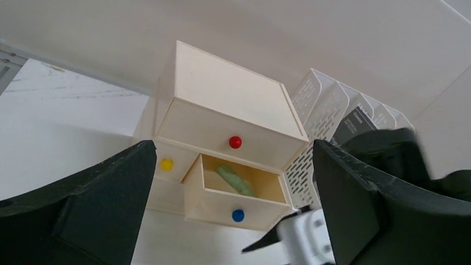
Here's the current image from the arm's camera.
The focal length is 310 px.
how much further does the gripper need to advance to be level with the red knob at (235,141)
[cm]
approx. 17.0 cm
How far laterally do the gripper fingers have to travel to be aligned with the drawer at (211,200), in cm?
4.0 cm to the left
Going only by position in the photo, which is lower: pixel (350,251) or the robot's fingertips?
pixel (350,251)
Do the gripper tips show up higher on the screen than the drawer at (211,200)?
yes
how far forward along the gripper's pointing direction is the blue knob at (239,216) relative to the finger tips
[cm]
approx. 8.7 cm
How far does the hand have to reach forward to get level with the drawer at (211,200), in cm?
approx. 9.5 cm
